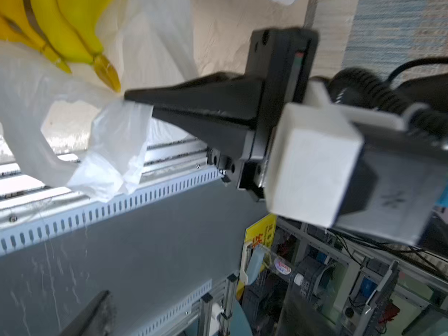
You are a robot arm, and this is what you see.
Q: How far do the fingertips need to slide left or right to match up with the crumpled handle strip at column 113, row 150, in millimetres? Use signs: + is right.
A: -53
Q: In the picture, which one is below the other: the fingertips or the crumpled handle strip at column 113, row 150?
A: the fingertips
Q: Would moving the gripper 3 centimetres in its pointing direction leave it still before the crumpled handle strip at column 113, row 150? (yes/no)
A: yes
